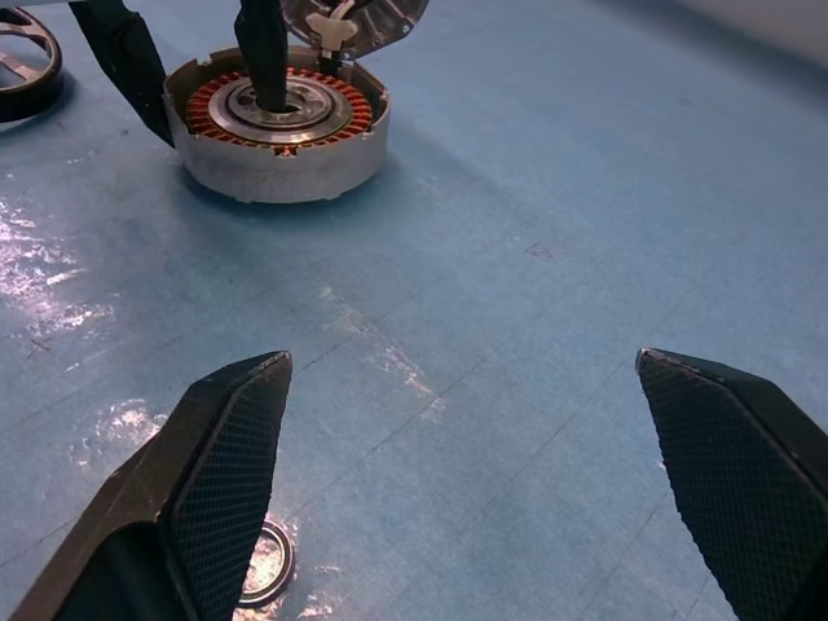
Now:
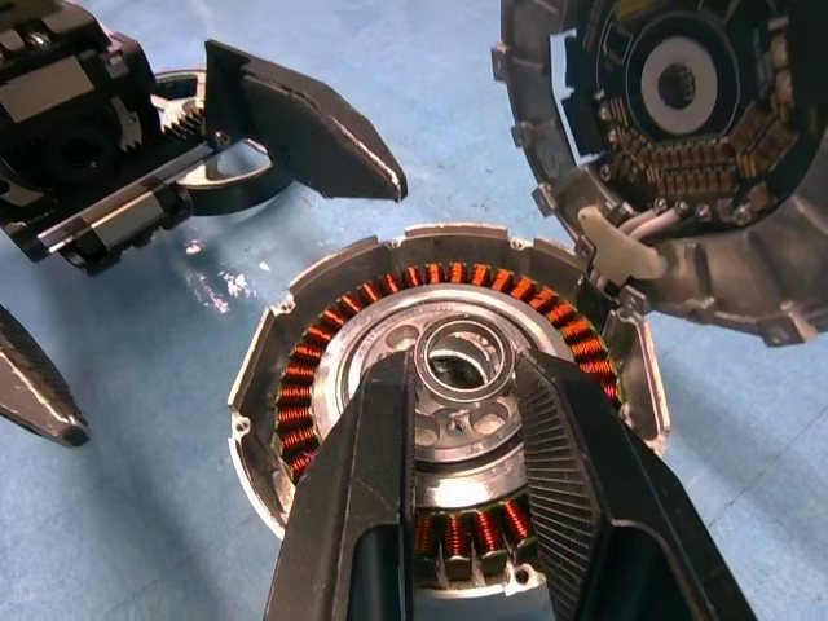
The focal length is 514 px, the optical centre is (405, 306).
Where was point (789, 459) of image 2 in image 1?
[382, 324]
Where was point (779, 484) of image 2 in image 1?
[371, 338]
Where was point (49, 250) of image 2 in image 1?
out of view
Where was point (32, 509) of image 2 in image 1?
out of view
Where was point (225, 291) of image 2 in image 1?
out of view
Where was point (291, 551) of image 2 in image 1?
on the gripper
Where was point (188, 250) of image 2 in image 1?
out of view
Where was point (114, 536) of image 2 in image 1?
out of view
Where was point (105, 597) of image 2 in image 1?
out of view
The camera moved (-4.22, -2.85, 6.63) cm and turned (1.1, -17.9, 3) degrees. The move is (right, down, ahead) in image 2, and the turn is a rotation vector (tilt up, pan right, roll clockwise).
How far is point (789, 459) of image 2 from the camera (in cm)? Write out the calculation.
Same point in image 1: (382, 324)
Lens distortion: small
Without the rotation = (382, 324) rotated by (-1.1, 17.9, -3) degrees = (547, 332)
Shift in x = 547 - 789 = -242 px
Pixels from centre = 547 - 405 = 142 px
Depth = (focal length * move right - pixels from centre * move ahead) / shift = (514 * (-4.22) - 142 * 6.63) / (-242) = (-2169.08 - 941.46) / (-242) = -3110.54 / (-242) = 12.9 cm
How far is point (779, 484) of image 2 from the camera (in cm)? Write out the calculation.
Same point in image 1: (371, 338)
Lens distortion: small
Without the rotation = (371, 338) rotated by (-1.1, 17.9, -3) degrees = (536, 347)
Shift in x = 536 - 779 = -243 px
Pixels from centre = 536 - 405 = 131 px
Depth = (focal length * move right - pixels from centre * move ahead) / shift = (514 * (-4.22) - 131 * 6.63) / (-243) = (-2169.08 - 868.53) / (-243) = -3037.61 / (-243) = 12.5 cm
